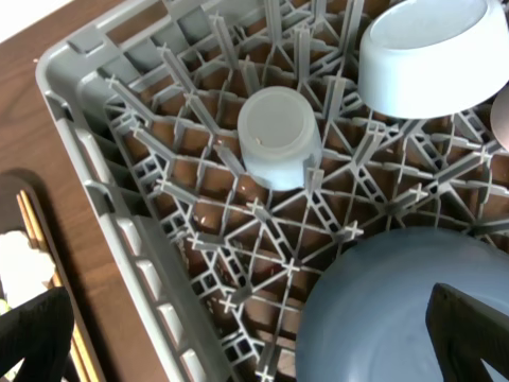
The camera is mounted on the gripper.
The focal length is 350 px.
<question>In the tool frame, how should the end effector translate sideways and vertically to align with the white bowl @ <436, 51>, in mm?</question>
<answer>Right: 124 millimeters / up: 60 millimeters.</answer>
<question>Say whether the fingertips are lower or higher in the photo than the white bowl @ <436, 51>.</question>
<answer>Lower.</answer>
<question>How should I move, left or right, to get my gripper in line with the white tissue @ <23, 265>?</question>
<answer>Left.</answer>
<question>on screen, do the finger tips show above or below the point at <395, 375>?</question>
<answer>Above.</answer>
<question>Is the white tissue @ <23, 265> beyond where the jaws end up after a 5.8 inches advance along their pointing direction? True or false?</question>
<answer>True.</answer>
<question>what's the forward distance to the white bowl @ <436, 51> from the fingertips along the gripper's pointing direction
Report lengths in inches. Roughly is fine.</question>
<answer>~7 inches.</answer>
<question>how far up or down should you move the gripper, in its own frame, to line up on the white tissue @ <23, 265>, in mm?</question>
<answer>Down: 150 millimeters.</answer>
